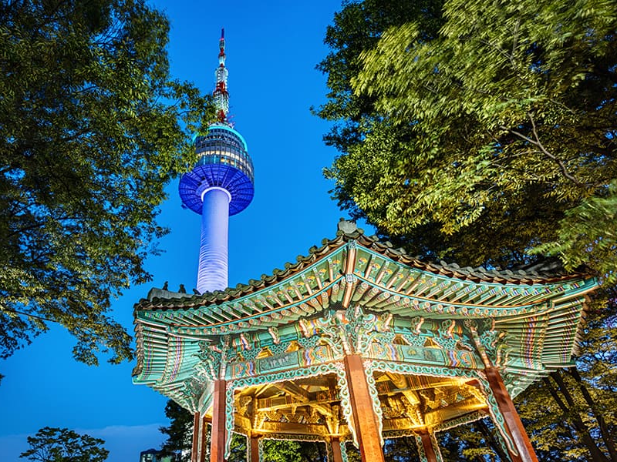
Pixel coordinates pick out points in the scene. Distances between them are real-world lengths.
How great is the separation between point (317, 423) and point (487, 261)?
8187mm

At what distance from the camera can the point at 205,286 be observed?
3198cm

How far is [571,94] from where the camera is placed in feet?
26.0

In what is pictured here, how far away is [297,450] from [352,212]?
1185 cm

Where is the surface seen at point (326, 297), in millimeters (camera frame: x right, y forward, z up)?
(280, 6032, -1055)

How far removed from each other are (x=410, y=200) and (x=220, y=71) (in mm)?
41149

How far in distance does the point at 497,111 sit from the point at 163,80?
7721 mm

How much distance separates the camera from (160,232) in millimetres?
12154

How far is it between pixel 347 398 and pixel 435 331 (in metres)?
2.18

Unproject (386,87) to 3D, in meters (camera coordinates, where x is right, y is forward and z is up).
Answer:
(1.53, 7.56, 2.83)

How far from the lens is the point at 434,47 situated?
6678 mm

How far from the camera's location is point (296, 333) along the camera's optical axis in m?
6.61

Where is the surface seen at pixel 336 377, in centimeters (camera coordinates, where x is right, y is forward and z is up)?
(67, 919, -353)

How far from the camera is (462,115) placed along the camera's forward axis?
25.0 feet

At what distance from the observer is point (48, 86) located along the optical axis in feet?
25.3

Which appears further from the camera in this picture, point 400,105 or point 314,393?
point 314,393

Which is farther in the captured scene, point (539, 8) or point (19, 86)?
point (19, 86)

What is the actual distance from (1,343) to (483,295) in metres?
18.3

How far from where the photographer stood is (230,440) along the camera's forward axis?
21.0 ft

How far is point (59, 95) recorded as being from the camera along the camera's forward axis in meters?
7.94

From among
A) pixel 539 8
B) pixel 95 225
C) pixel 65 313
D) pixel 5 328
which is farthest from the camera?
pixel 5 328

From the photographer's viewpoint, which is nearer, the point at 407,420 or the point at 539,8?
the point at 539,8

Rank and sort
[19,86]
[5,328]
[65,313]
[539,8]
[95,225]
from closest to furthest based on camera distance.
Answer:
[539,8] < [19,86] < [95,225] < [65,313] < [5,328]
